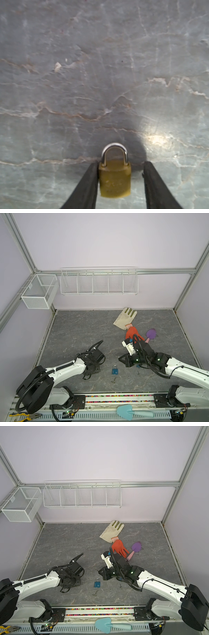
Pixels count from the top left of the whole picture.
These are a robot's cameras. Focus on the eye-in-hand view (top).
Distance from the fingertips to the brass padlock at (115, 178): 0.3 in.
